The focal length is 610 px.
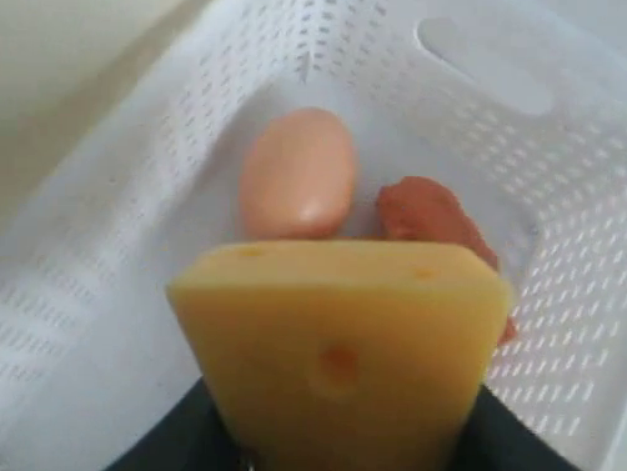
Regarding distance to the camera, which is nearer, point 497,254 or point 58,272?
point 58,272

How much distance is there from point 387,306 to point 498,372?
156 mm

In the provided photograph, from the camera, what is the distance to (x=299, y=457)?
0.302ft

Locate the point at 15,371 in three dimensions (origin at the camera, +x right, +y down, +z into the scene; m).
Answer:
(-0.088, 0.040, 0.186)

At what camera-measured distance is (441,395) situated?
83 millimetres

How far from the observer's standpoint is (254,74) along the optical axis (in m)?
0.224

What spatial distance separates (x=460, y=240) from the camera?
218 mm

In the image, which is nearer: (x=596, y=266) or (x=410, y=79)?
(x=596, y=266)

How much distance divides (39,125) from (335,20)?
119 mm

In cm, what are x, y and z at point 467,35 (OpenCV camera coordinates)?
(5.1, -6.6, 20.2)

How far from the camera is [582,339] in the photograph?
18.0cm

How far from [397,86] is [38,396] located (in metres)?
0.171

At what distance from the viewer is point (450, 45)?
21.9 cm

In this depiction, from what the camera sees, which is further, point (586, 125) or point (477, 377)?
point (586, 125)

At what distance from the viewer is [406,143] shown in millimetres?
257

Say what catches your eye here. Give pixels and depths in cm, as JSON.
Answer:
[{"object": "yellow cheese wedge", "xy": [337, 369], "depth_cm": 8.2}]

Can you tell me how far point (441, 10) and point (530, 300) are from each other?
10.9 cm

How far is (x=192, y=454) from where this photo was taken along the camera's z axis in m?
0.082
